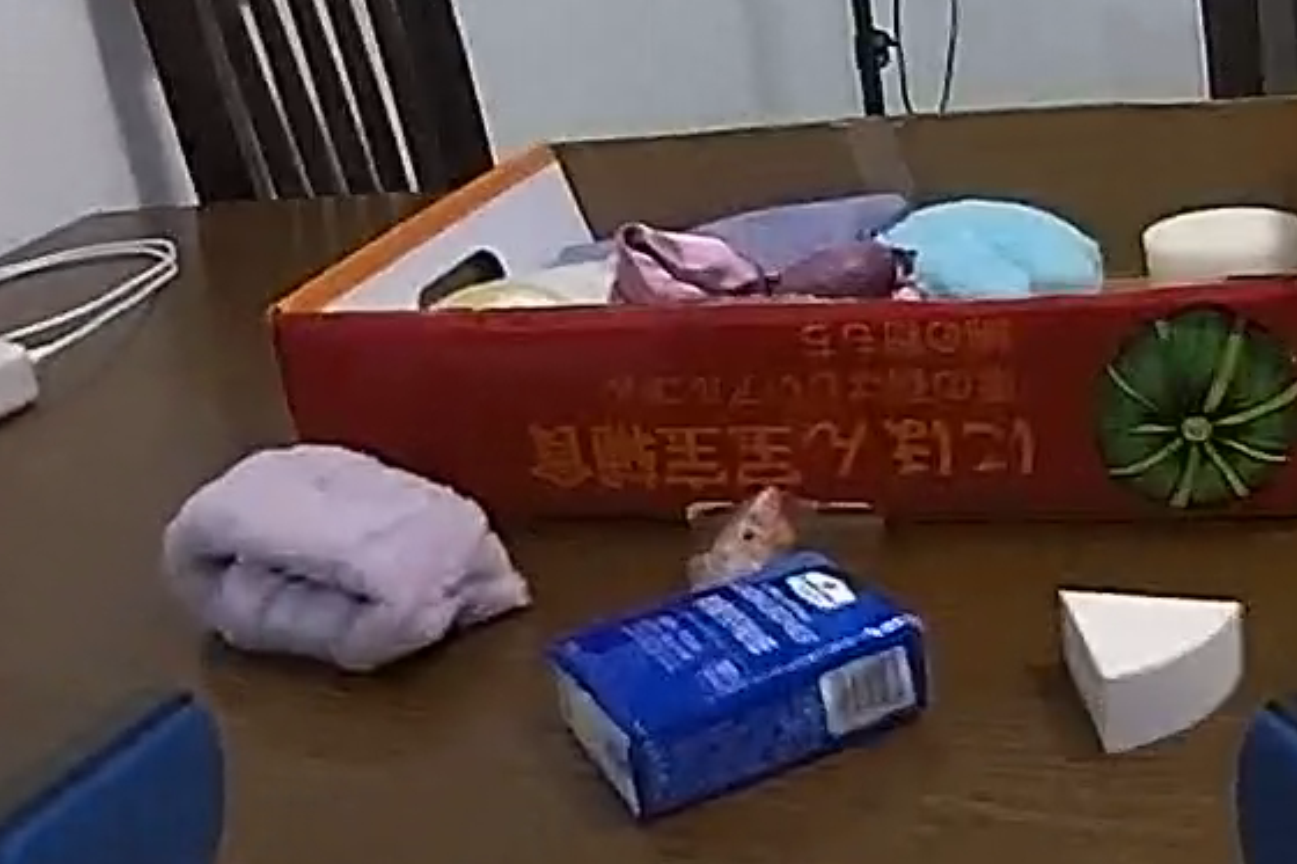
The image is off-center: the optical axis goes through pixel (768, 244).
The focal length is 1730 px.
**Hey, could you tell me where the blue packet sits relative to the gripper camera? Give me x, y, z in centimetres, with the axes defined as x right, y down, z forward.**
[0.1, 8.1, 36.6]

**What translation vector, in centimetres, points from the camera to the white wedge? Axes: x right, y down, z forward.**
[8.9, 7.4, 36.2]

